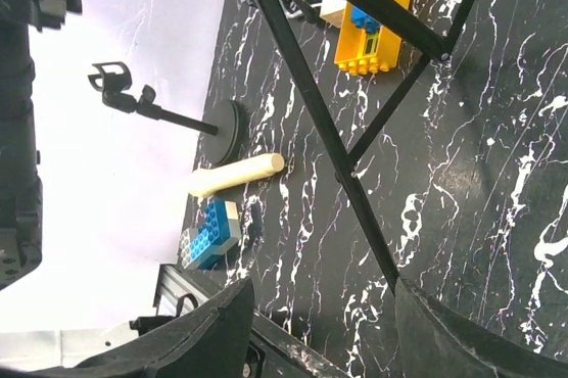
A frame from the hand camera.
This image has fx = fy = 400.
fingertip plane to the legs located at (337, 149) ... 14.5 centimeters
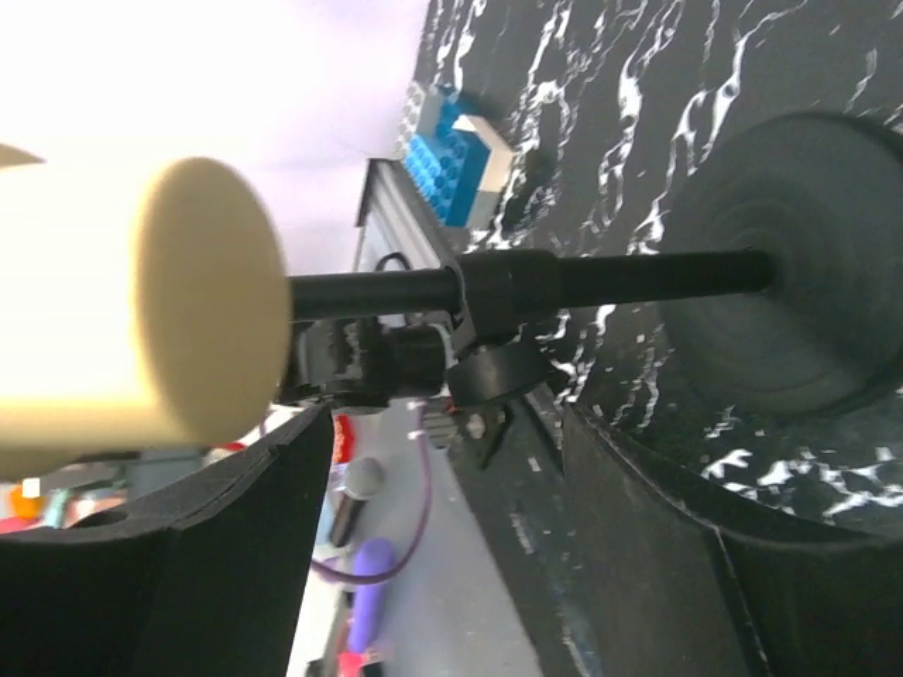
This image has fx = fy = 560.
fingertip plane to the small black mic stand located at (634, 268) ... 5.1 centimeters
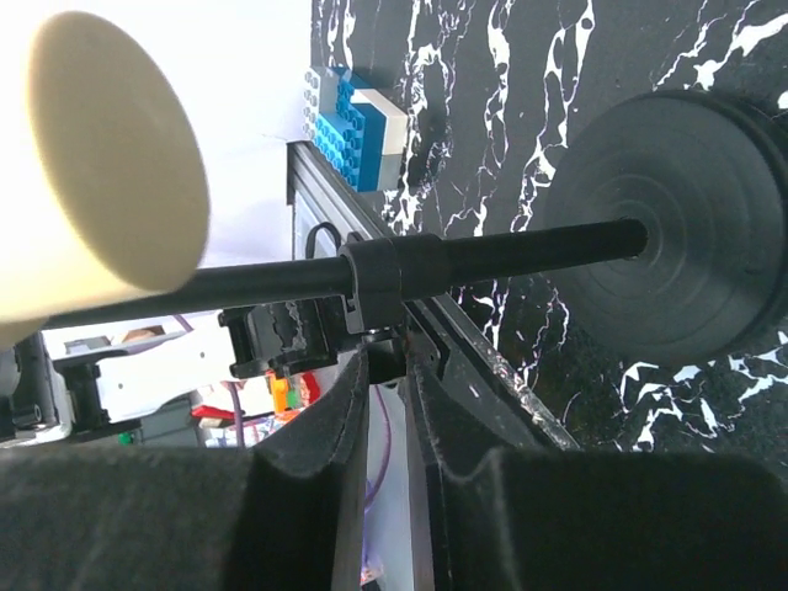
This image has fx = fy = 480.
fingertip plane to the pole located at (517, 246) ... 3.9 centimeters
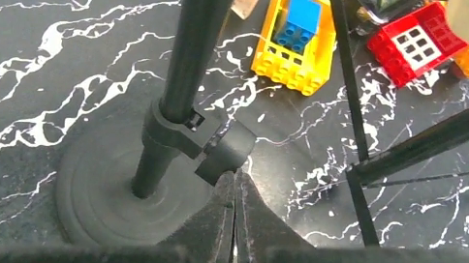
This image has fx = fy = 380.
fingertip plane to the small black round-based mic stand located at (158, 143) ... 1.6 centimeters
